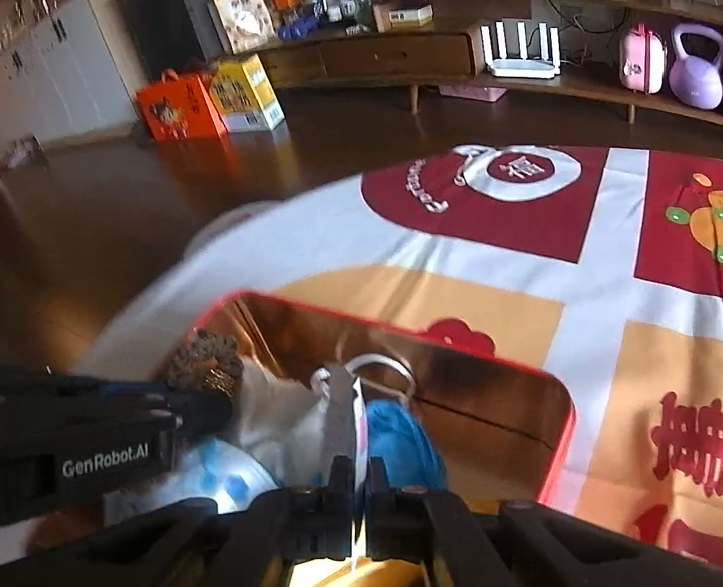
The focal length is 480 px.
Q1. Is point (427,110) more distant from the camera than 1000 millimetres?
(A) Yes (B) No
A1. (A)

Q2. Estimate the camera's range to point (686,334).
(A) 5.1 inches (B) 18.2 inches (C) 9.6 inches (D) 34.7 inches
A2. (C)

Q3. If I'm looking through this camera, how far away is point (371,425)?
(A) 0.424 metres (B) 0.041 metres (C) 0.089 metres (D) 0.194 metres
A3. (D)

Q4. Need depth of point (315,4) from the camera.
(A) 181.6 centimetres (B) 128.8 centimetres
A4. (A)

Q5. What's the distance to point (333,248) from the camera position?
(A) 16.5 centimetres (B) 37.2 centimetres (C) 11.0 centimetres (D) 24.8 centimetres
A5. (B)

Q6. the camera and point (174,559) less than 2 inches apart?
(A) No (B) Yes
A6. (A)

